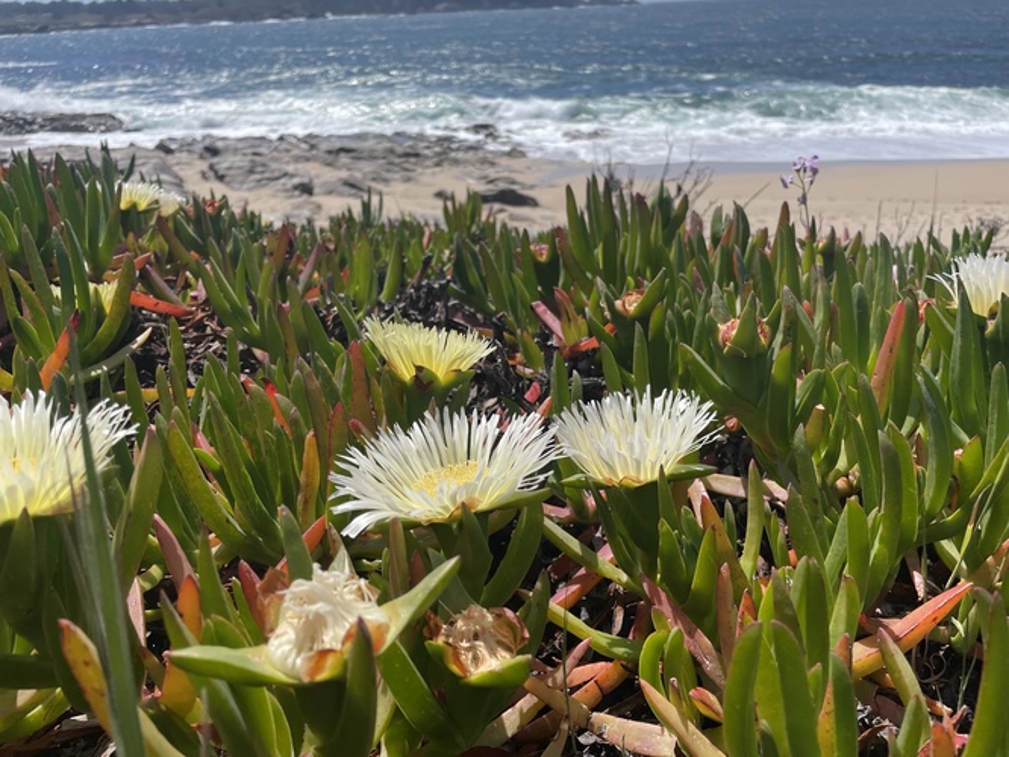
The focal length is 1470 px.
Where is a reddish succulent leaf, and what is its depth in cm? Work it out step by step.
Pixel: (906, 630)
Opposite edges: (852, 668), (973, 585)
Apparent size = sqrt((973 - 852)^2 + (668 - 585)^2) = 147 px
Real size ≈ 6.2 cm
Depth = focal length * real size / apparent size = 1470 * 6.2 / 147 = 62.0 cm
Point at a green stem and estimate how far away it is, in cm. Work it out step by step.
Pixel: (106, 592)
Opposite edges: (73, 335), (131, 753)
Apparent size = sqrt((131 - 73)^2 + (753 - 335)^2) = 422 px
Real size ≈ 13.1 cm
Depth = focal length * real size / apparent size = 1470 * 13.1 / 422 = 45.6 cm
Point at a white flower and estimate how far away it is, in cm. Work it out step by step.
Pixel: (441, 468)
Opposite edges: (334, 492), (552, 444)
Apparent size = sqrt((552 - 334)^2 + (492 - 444)^2) = 223 px
Real size ≈ 9.3 cm
Depth = focal length * real size / apparent size = 1470 * 9.3 / 223 = 61.3 cm
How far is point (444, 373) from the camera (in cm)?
74.9
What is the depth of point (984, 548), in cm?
68.8
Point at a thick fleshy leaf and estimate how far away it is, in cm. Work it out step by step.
Pixel: (231, 665)
Opposite edges: (168, 653), (300, 682)
Apparent size = sqrt((300 - 168)^2 + (682 - 653)^2) = 135 px
Real size ≈ 4.4 cm
Depth = focal length * real size / apparent size = 1470 * 4.4 / 135 = 47.9 cm
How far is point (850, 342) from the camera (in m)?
0.854
